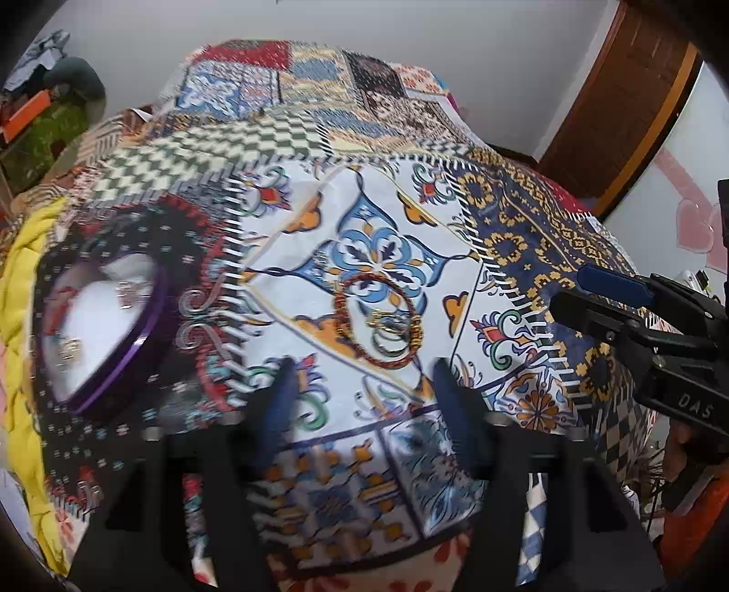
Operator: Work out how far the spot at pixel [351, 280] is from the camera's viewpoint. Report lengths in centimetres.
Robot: 18.4 centimetres or so.
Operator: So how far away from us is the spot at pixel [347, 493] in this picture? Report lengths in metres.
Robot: About 0.107 metres from the camera.
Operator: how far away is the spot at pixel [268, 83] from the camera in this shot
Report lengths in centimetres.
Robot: Estimated at 45.0 centimetres.
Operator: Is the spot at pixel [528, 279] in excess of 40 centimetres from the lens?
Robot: No.
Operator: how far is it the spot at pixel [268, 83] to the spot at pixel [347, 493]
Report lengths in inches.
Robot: Around 26.7 inches, point to point.
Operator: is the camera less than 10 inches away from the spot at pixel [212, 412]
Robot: Yes.
